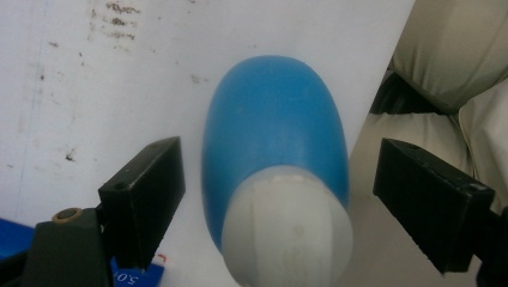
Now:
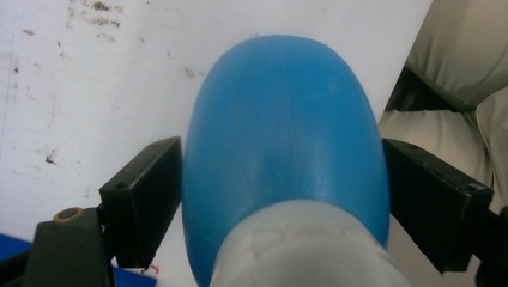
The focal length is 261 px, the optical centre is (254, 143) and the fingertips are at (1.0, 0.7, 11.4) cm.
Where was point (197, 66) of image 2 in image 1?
[202, 74]
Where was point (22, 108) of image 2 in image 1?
[46, 111]
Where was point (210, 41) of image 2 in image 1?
[214, 52]
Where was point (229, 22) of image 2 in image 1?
[231, 35]
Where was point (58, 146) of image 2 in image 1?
[77, 145]
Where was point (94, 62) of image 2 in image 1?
[110, 70]
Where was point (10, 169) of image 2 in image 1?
[33, 166]
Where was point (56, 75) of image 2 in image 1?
[77, 82]
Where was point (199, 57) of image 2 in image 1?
[204, 66]
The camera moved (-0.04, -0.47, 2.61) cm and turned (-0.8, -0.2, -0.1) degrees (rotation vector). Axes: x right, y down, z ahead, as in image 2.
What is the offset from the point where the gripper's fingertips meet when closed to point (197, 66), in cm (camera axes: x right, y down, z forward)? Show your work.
Match in image 1: (202, 74)
Lens distortion: small
Without the rotation = (202, 74) rotated by (0.8, 0.2, 0.1) degrees = (203, 70)
Shift in x = 203 − 197 = 6 px, too small to triangulate
Depth by eye ≈ 20.6 cm
Right of the camera = (x − centre x) × depth / focal length = (197 − 254) × 20.6 / 261 = -4.5 cm
Down from the camera = (y − centre y) × depth / focal length = (66 − 143) × 20.6 / 261 = -6.1 cm
From the fingertips = (right, down, depth) − fingertips = (-4.5, -6.1, 20.6) − (1.0, 0.7, 11.4) = (-5.5, -6.8, 9.2) cm
Would closing now pinch that exact spot? no
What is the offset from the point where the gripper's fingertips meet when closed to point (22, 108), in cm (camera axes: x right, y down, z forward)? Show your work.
Match in image 1: (46, 111)
Lens distortion: small
Without the rotation = (46, 111) rotated by (0.8, 0.2, 0.1) degrees = (47, 107)
Shift in x = 47 − 22 = 25 px
Pixels from centre = 47 − 254 = -207 px
Depth = (focal length × move right − pixels from centre × move ahead) / shift = (261 × (-0.04) − (-207) × 2.61) / 25 = (-10.44 − (-540.27)) / 25 = 529.83 / 25 = 21.2 cm
Right of the camera ≈ -19.1 cm
Down from the camera ≈ -2.9 cm
From the fingertips = (right, down, depth) − fingertips = (-19.1, -2.9, 21.2) − (1.0, 0.7, 11.4) = (-20.1, -3.6, 9.8) cm
Would closing now pinch that exact spot? no
